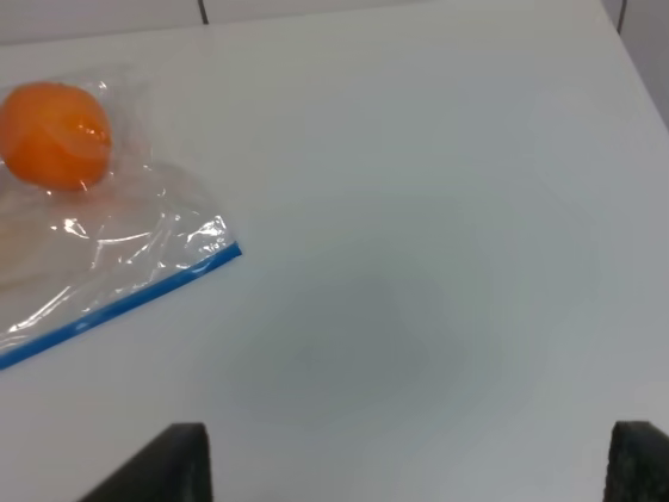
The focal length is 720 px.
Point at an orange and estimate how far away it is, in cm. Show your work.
Position in the image: (54, 124)
Edges: (56, 84), (56, 190)
Size in the image = 190 - 84 = 106 px
Physical size ≈ 7.2 cm
Depth = focal length × physical size / size in the image = 720 × 7.2 / 106 = 48.9 cm
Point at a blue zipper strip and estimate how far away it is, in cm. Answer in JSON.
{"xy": [229, 253], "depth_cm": 49.4}
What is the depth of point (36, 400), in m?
0.430
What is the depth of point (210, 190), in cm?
53.4
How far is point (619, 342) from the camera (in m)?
0.445
